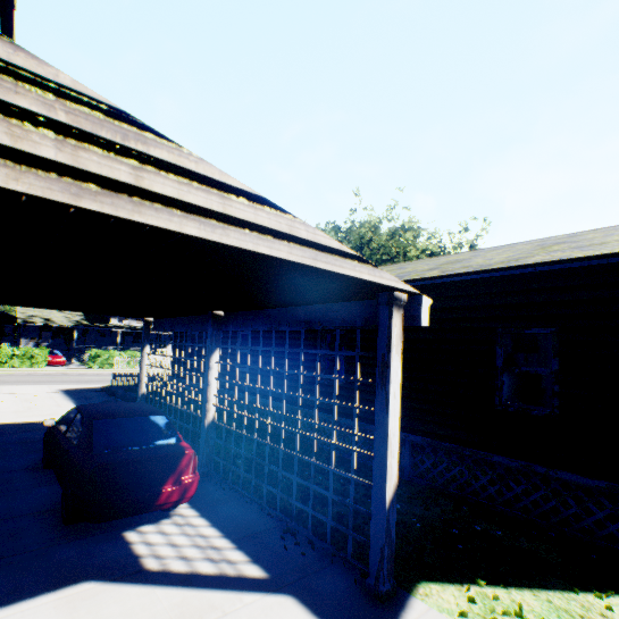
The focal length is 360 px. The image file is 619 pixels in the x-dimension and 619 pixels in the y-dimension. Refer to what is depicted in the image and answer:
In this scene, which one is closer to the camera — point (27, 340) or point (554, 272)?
point (554, 272)

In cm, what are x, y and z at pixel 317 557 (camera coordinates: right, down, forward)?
(11, 351, 502)

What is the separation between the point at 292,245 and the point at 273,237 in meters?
0.22

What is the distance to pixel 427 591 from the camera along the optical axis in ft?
14.7

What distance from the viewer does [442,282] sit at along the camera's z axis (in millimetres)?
7193

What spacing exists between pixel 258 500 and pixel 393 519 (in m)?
3.15

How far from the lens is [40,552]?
15.0 ft

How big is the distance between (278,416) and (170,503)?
6.86m

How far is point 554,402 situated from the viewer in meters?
6.64

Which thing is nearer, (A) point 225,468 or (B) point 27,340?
(A) point 225,468

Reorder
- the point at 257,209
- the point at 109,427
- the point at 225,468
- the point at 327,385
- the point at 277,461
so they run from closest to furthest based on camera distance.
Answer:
the point at 257,209 → the point at 109,427 → the point at 225,468 → the point at 277,461 → the point at 327,385

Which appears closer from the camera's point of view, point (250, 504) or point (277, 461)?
point (250, 504)

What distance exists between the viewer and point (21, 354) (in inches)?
1157

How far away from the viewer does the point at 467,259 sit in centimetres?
972

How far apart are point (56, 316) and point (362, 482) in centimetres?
5531

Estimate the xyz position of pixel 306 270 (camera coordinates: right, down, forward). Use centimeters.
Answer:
(-4, -38, 364)

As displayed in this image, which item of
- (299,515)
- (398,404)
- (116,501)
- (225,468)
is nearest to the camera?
(398,404)

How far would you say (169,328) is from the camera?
11.1m

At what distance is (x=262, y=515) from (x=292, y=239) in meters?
5.13

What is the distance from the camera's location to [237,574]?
4.48 metres

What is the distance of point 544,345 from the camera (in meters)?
15.7

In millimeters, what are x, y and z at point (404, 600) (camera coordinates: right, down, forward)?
(1132, 3473, 4271)

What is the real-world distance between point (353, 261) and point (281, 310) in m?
3.25
